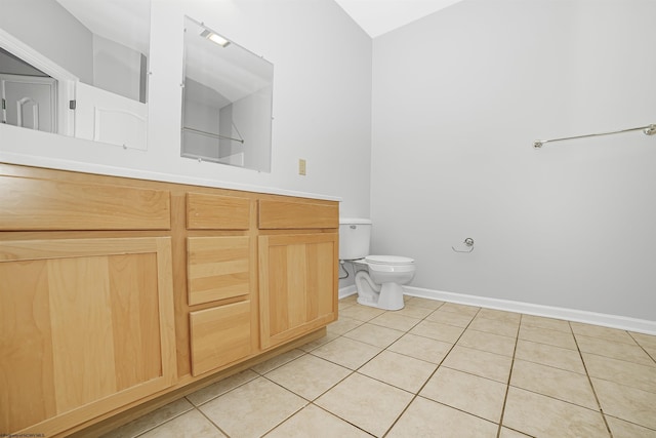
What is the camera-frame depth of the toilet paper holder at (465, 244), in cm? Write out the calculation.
Edge pixels: (453, 251), (473, 238)
Physical size across the line of sight ≈ 18.8 cm
Size in the image = sqrt((473 - 453)^2 + (251 - 238)^2) = 24 px
Focal length ≈ 270 px
Distance = focal length * physical size / size in the image = 270 * 18.8 / 24 = 211.5 cm
